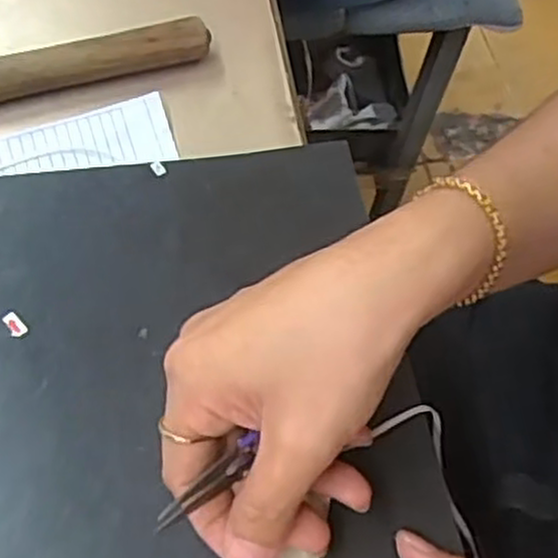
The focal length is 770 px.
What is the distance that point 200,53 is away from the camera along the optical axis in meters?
0.415

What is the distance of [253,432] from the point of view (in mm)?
266

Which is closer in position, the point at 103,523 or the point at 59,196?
the point at 103,523

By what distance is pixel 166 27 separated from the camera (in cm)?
40.8

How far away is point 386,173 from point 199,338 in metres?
0.843

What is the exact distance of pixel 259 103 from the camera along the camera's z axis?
16.30 inches

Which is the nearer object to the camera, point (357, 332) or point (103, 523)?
point (357, 332)

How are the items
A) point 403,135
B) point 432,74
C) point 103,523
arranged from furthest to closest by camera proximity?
point 403,135
point 432,74
point 103,523

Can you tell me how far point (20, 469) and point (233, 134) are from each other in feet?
0.655

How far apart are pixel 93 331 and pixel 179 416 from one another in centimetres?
8.4

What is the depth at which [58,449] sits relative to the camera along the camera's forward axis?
0.302m

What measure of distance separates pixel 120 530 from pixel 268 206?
153 millimetres

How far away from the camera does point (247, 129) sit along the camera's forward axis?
16.11 inches

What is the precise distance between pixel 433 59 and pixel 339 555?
2.217 ft

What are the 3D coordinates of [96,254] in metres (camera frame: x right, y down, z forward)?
(-0.081, -0.011, 0.341)

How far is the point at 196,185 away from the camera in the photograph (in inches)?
14.22

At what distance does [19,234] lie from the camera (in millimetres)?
340

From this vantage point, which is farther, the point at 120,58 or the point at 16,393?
the point at 120,58

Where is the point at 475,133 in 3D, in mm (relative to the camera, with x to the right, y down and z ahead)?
(337, -251, 1331)

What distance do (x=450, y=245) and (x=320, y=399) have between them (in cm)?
6.7

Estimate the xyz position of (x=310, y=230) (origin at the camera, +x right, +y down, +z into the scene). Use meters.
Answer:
(0.014, -0.022, 0.350)

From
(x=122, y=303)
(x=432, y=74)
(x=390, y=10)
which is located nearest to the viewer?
(x=122, y=303)

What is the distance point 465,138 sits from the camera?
132.9 centimetres
